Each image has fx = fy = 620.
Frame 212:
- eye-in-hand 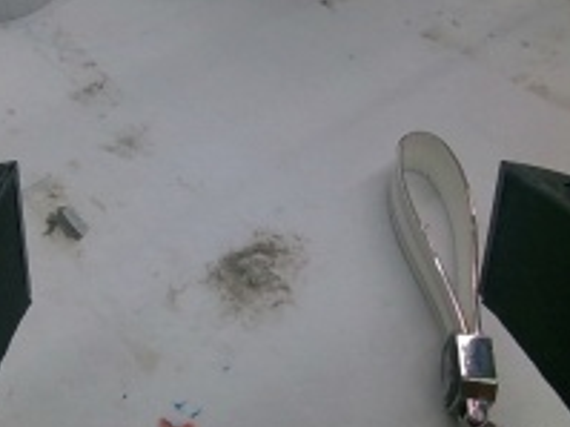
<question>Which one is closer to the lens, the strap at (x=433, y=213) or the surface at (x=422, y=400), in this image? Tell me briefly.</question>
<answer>I'd say the surface at (x=422, y=400).</answer>
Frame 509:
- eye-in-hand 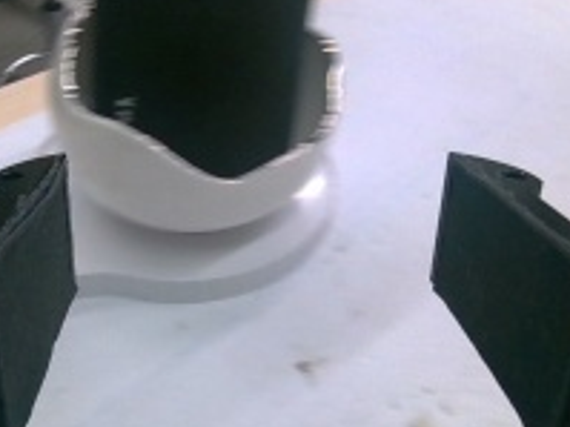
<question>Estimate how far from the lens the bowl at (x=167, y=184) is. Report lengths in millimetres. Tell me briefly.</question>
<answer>Estimated at 251 millimetres.</answer>
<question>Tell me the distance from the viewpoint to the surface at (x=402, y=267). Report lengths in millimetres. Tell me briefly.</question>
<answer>The camera is 324 millimetres from the surface at (x=402, y=267).</answer>
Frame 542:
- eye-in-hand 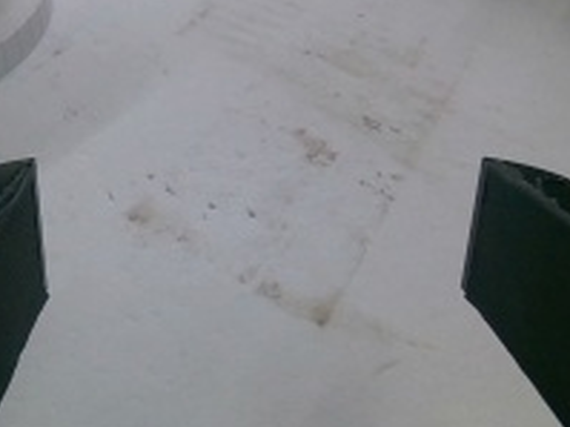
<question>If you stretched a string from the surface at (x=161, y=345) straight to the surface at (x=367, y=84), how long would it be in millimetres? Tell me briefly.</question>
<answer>I'd say 158 millimetres.</answer>
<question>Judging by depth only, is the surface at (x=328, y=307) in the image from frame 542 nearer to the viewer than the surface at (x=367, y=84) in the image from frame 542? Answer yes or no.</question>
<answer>Yes</answer>
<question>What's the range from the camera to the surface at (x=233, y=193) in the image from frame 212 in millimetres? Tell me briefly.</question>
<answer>That's 215 millimetres.</answer>
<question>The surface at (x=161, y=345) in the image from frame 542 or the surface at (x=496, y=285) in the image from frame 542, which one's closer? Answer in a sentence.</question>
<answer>The surface at (x=496, y=285) in the image from frame 542 is the nearer one.</answer>
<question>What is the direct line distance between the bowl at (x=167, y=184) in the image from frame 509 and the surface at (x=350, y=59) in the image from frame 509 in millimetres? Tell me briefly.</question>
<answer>Just about 274 millimetres.</answer>
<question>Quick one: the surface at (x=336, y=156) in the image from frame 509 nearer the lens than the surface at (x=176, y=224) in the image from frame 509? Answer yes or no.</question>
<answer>No</answer>
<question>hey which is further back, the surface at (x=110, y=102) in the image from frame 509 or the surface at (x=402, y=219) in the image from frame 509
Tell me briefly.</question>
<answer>Probably the surface at (x=402, y=219) in the image from frame 509.</answer>
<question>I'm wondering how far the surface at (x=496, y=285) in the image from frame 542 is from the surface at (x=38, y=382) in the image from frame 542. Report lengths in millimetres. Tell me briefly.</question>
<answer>Around 123 millimetres.</answer>
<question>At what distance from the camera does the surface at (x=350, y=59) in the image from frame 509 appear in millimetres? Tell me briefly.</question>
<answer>Maybe 483 millimetres.</answer>
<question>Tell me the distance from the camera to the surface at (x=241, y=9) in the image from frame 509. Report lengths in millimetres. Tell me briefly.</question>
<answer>263 millimetres.</answer>
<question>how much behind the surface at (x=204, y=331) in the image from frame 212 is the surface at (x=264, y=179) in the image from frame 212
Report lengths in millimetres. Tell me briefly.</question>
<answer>41 millimetres farther.</answer>
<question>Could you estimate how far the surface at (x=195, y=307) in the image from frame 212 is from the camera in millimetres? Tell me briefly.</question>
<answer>That's 184 millimetres.</answer>
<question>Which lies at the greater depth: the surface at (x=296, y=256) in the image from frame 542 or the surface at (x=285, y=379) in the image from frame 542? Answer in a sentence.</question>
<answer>The surface at (x=296, y=256) in the image from frame 542 is the farther one.</answer>
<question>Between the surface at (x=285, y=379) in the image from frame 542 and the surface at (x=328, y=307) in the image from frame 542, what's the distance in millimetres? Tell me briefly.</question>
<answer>approx 29 millimetres</answer>
